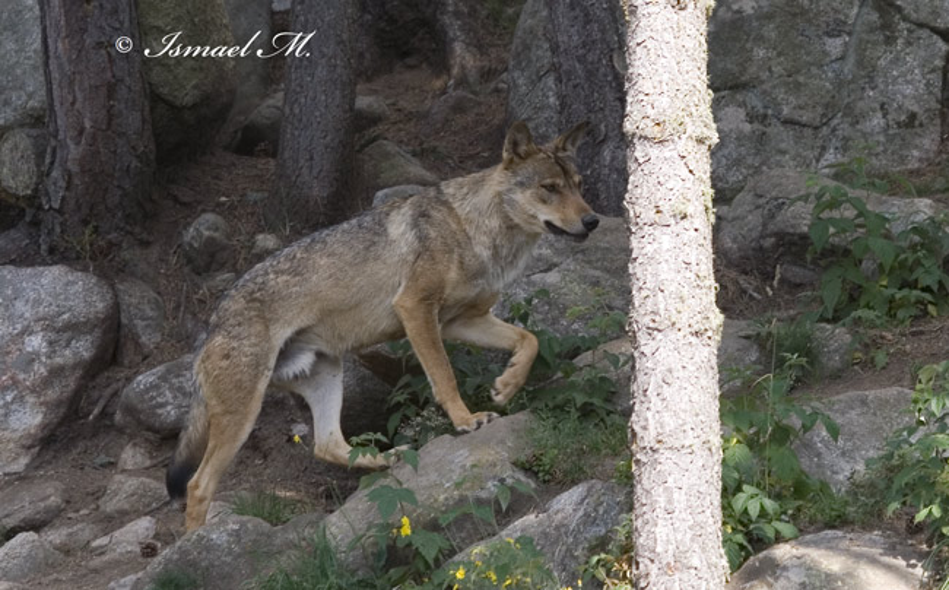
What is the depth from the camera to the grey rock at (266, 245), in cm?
2248.4
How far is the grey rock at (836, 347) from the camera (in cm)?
1628.1
